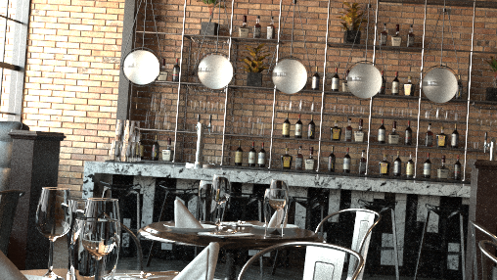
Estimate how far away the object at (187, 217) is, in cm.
385.5
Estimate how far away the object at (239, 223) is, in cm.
427.2
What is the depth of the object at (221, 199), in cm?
414.4
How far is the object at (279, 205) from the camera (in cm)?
394.7
